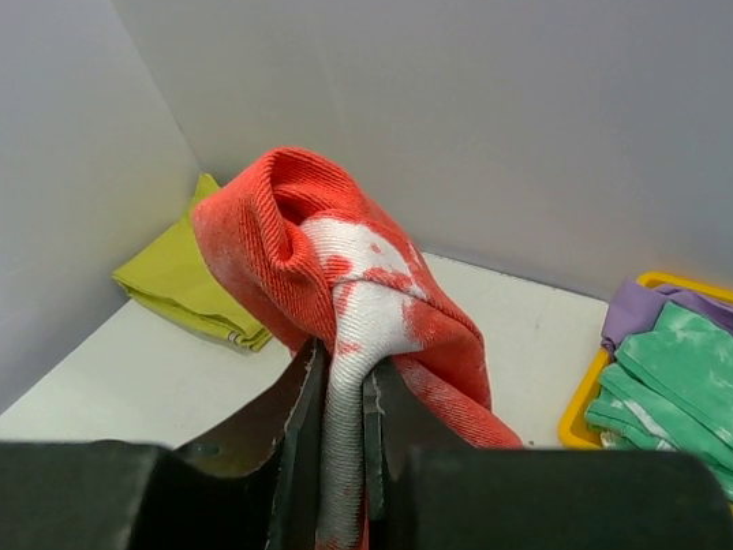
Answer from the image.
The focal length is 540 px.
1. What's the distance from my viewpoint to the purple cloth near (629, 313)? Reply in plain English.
It's about 55.5 cm away.
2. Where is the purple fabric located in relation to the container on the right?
Inside it, beside the green fabric
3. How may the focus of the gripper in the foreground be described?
Somewhat blurred
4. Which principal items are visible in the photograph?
Gripper, several cloths, yellow tray, white surface, grey walls
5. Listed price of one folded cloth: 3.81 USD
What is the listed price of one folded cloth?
3.81 USD
